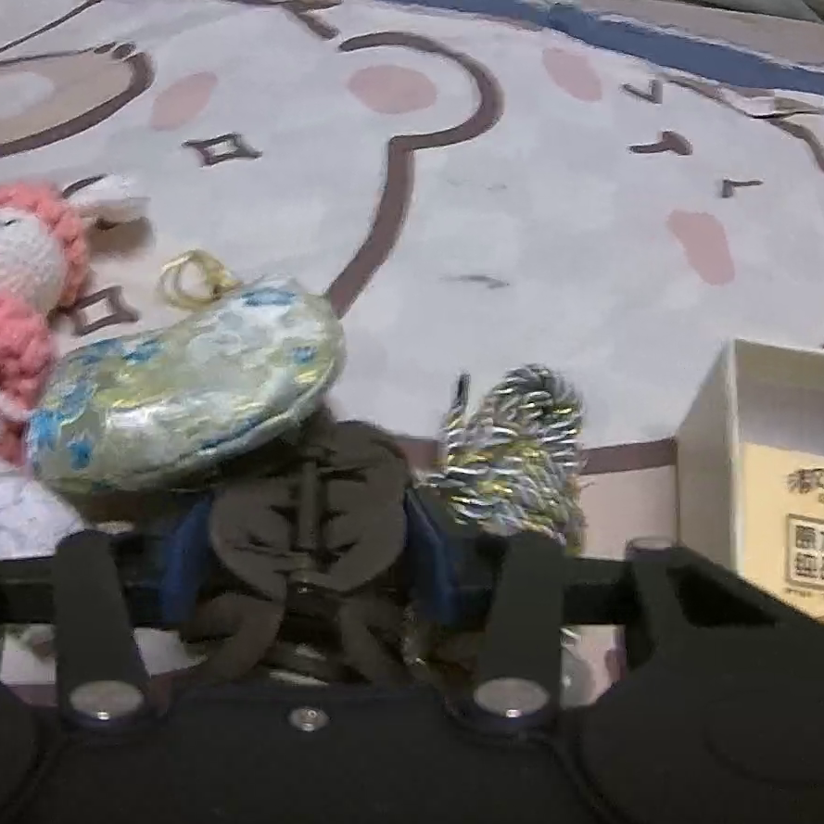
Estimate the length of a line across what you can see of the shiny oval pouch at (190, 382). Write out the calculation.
Actual span ≈ 7.9 cm
Edge pixels: (66, 492), (300, 286)
Span in the image = √((300 − 66)² + (492 − 286)²) = 312 px
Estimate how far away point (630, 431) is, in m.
0.21
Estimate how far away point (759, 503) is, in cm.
16.4
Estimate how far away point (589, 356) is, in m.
0.23
